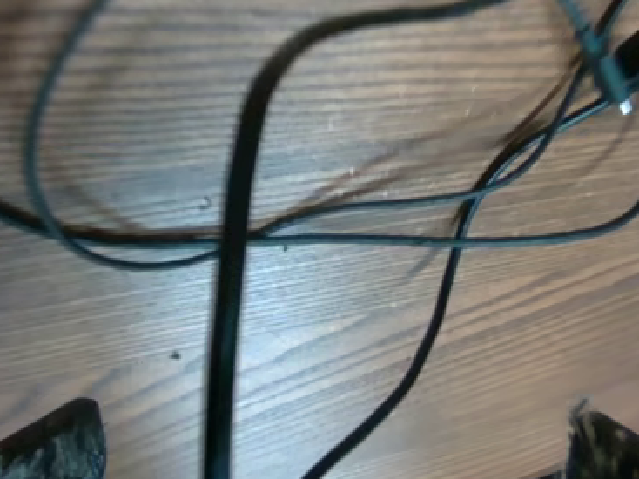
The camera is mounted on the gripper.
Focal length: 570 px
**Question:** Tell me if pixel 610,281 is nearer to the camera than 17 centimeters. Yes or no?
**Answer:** No

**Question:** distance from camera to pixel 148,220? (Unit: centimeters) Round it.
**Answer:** 22 centimeters

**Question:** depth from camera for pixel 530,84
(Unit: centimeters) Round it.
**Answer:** 23 centimeters

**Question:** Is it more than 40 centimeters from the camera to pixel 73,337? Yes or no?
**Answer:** No

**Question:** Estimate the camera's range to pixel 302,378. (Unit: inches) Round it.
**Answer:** 11 inches

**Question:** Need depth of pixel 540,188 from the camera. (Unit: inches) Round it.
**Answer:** 10 inches

